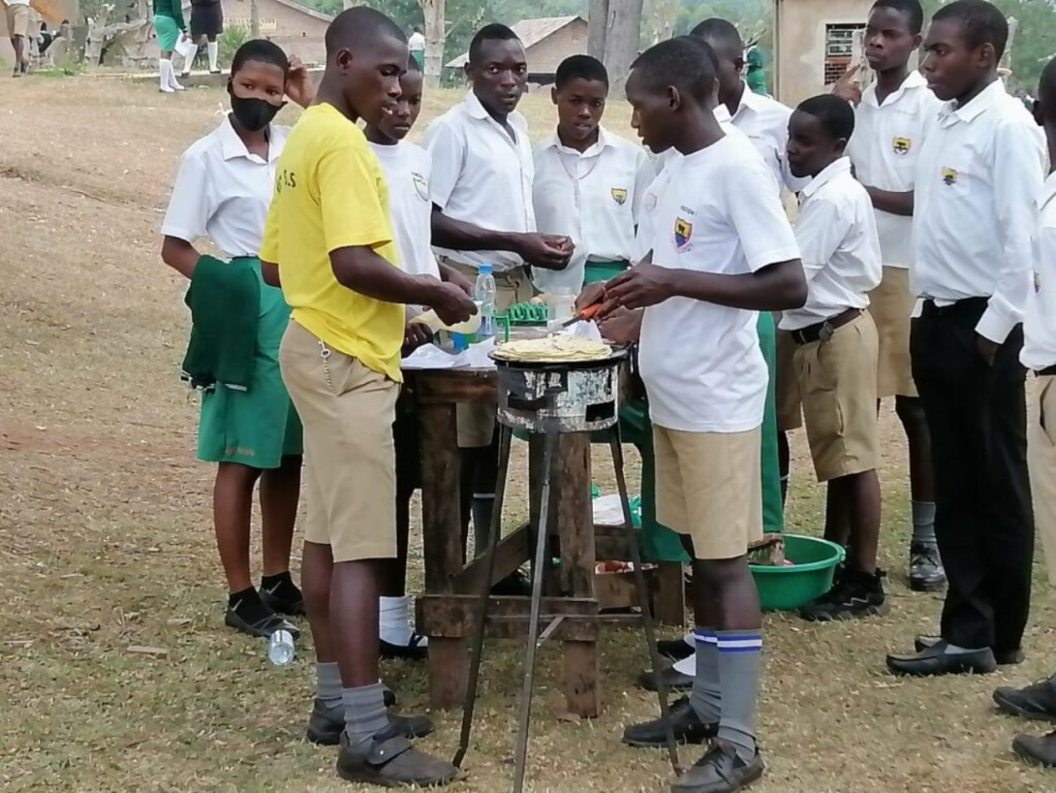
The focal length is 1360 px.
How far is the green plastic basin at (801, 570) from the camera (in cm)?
497.7
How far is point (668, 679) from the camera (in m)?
4.312
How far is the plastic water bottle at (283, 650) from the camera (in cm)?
447.7
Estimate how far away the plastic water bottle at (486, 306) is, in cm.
459.0
